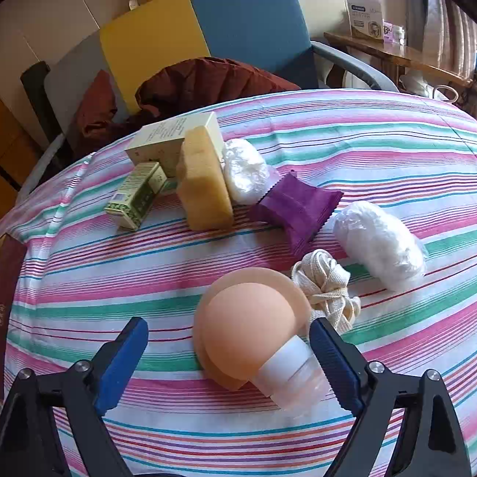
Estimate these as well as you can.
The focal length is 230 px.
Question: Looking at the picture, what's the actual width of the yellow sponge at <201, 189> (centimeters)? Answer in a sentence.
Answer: Side to side, the width of the yellow sponge at <201, 189> is about 3.3 cm.

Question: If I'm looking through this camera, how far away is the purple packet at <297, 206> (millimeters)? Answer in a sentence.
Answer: In this image, the depth of the purple packet at <297, 206> is roughly 143 mm.

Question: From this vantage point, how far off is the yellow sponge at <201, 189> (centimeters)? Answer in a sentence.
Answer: In camera coordinates, the yellow sponge at <201, 189> has a depth of 15.0 cm.

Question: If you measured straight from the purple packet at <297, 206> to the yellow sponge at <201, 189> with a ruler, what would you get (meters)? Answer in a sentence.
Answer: The real-world distance between the purple packet at <297, 206> and the yellow sponge at <201, 189> is approximately 0.066 m.

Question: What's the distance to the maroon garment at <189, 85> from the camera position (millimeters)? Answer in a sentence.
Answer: The maroon garment at <189, 85> is at a depth of 392 mm.

